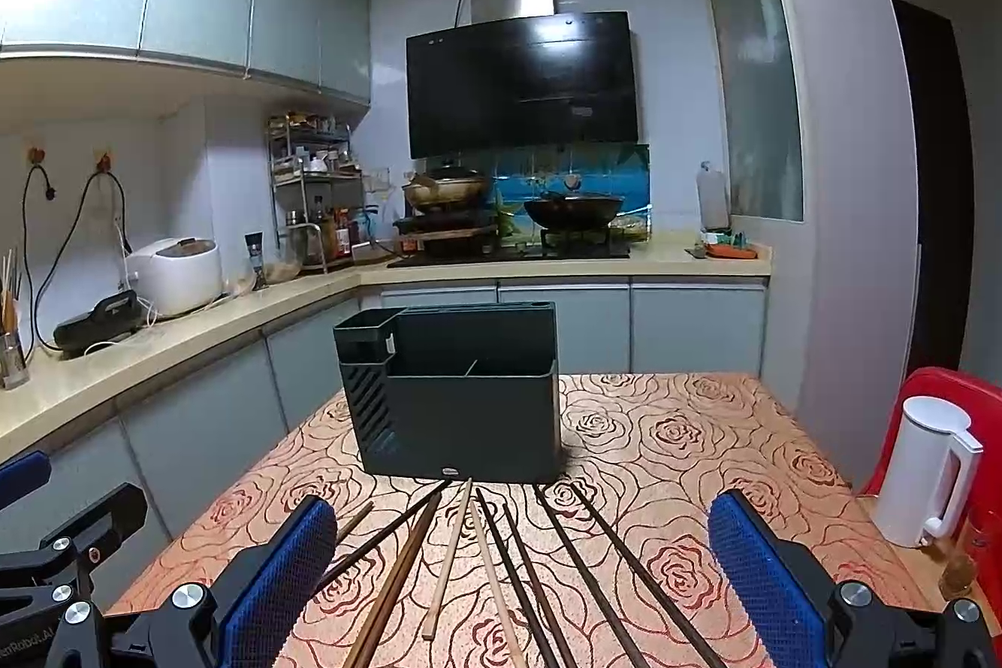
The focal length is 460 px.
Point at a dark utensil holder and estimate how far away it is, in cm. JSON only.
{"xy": [449, 391], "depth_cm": 42.1}
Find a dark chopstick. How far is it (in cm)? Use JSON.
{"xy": [670, 608], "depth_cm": 27.4}
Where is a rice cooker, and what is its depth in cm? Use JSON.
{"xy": [173, 276], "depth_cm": 94.0}
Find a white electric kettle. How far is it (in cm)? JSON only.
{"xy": [912, 482], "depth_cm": 52.0}
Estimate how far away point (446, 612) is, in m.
0.293
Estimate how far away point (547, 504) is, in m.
0.410
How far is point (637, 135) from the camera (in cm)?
143.7
